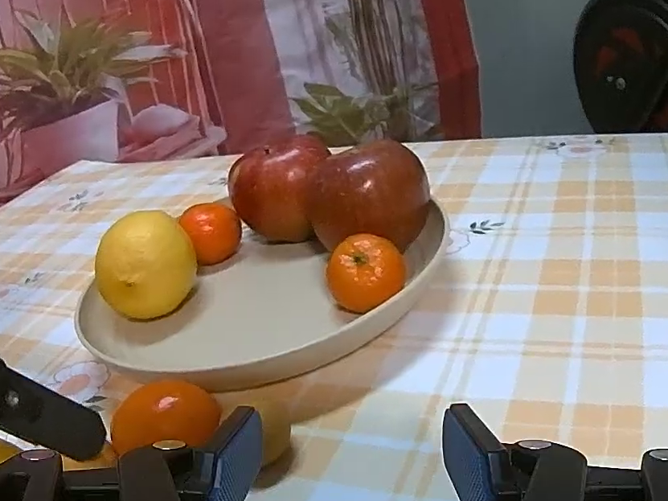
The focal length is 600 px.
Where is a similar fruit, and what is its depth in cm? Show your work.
Location: (145, 260)
Edge pixels: (146, 211), (146, 319)
Apparent span = 319 - 211 = 108 px
True span: about 5.5 cm
Depth = focal length * true span / apparent span = 600 * 5.5 / 108 = 30.6 cm
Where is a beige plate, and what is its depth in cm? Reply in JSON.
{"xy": [261, 318], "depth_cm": 28.9}
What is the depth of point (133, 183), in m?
0.56
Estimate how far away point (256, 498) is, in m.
0.19
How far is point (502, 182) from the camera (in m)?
0.39
